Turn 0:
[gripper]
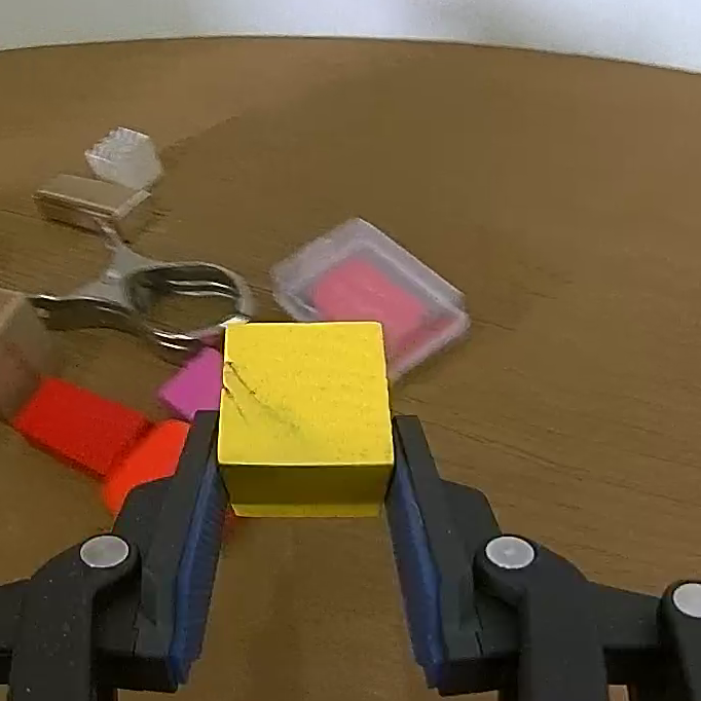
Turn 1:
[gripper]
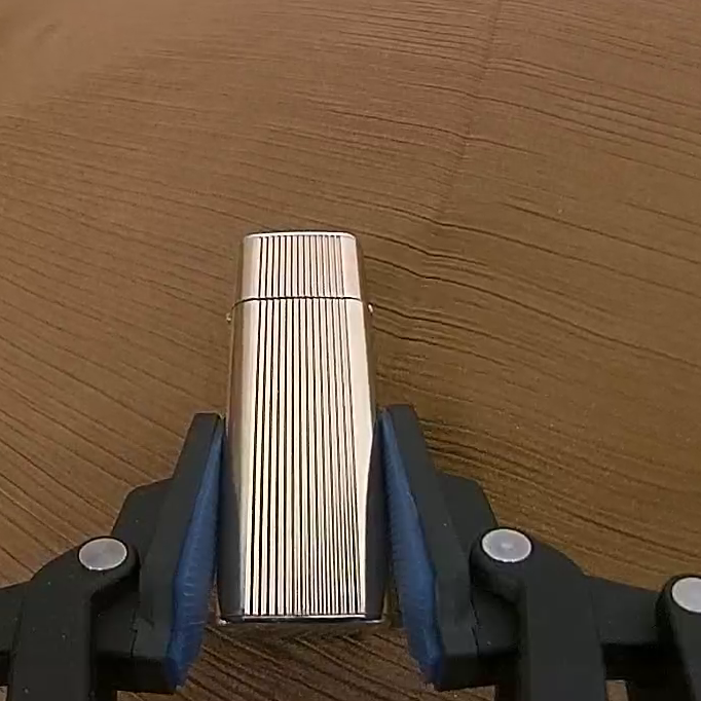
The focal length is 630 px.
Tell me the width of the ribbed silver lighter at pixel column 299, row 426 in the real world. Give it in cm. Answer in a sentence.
The ribbed silver lighter at pixel column 299, row 426 is roughly 2.7 centimetres across.

